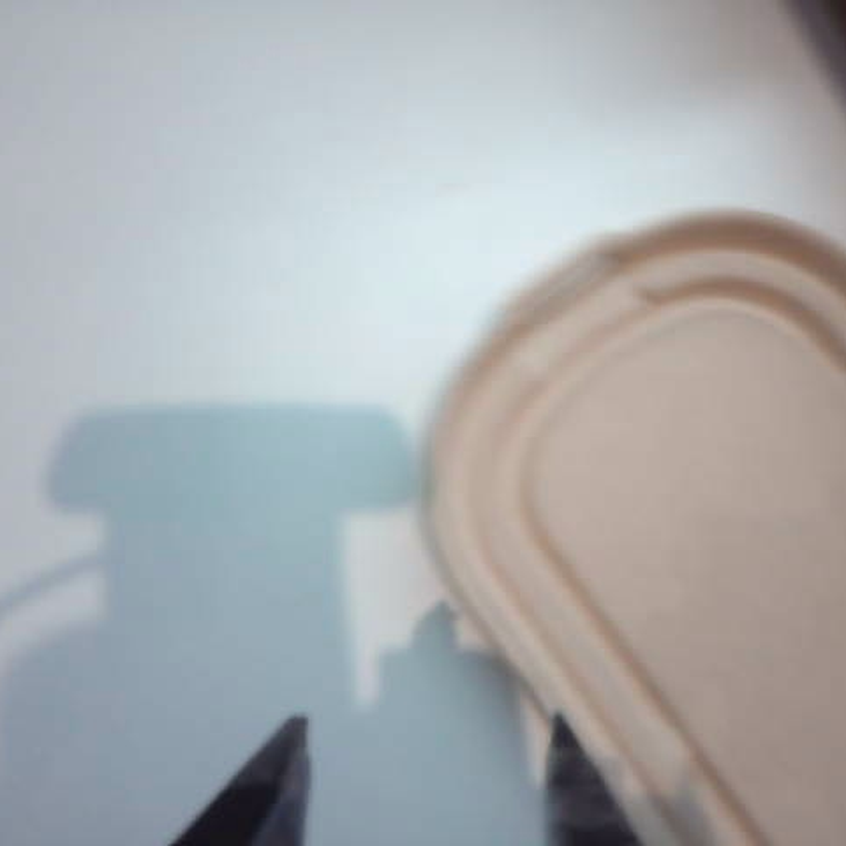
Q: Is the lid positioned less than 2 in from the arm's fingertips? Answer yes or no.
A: no
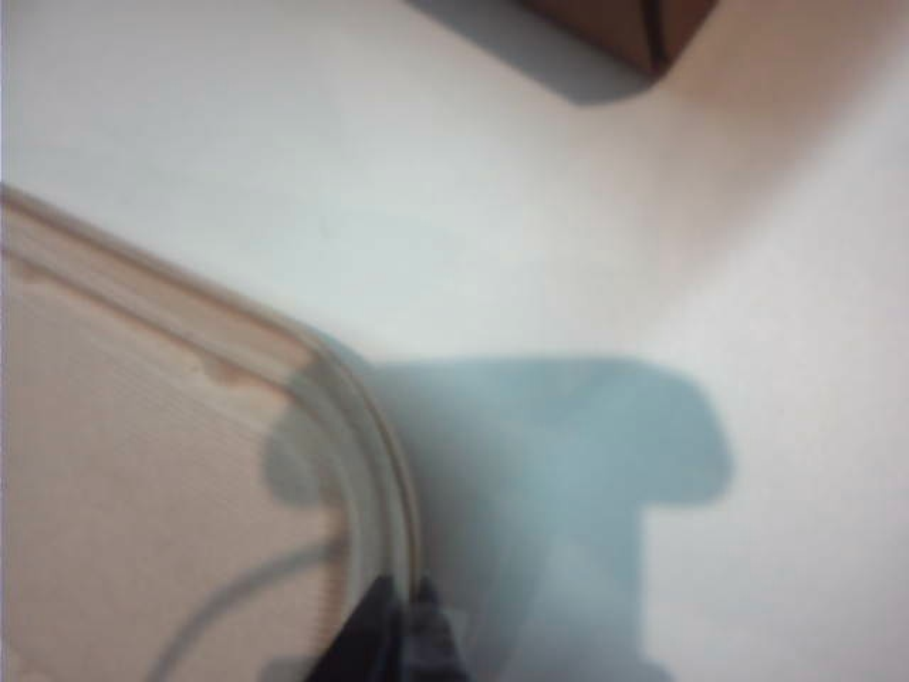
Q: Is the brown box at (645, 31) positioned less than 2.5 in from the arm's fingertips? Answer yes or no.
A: no
